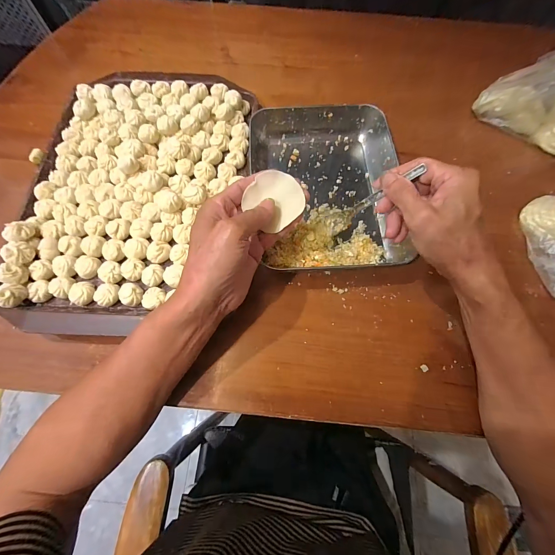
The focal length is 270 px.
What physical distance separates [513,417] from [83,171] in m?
0.588

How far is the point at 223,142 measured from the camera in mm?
409

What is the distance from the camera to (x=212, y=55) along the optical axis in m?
0.504

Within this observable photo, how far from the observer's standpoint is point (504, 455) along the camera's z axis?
0.269 metres

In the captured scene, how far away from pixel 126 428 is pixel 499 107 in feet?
2.149

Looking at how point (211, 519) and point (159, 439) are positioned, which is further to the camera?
point (159, 439)

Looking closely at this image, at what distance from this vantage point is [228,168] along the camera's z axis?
38.5cm

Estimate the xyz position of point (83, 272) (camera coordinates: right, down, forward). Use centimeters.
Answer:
(-23.8, -0.6, 33.6)

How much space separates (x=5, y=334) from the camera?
1.076ft

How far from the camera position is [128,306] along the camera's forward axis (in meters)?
0.335

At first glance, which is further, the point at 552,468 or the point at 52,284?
the point at 52,284

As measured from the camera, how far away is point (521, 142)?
434 mm

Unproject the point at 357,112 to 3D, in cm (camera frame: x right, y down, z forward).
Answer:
(12.0, -24.7, 41.1)

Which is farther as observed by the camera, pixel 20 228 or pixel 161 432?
pixel 161 432

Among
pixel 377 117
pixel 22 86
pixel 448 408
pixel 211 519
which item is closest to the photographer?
pixel 448 408

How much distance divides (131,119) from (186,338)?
361mm

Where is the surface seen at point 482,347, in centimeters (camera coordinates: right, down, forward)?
(19.6, 6.7, 26.2)

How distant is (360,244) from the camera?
0.363m

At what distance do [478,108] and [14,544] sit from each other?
2.460ft

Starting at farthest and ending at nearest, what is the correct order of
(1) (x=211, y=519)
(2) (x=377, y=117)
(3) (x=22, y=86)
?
(3) (x=22, y=86) → (2) (x=377, y=117) → (1) (x=211, y=519)

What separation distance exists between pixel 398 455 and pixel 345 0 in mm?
1099

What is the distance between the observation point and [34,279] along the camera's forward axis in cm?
33.6

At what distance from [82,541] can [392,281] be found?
1.288 meters
